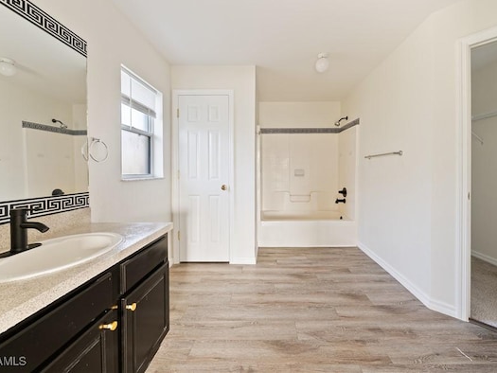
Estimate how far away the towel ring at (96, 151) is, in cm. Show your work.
Opposite edges: (81, 150), (108, 150)
Physical size: about 17.1 cm
Apparent size = 108 - 81 = 27 px
Focal length: about 230 px
Distance from the camera = focal length * physical size / apparent size = 230 * 17.1 / 27 = 145.7 cm
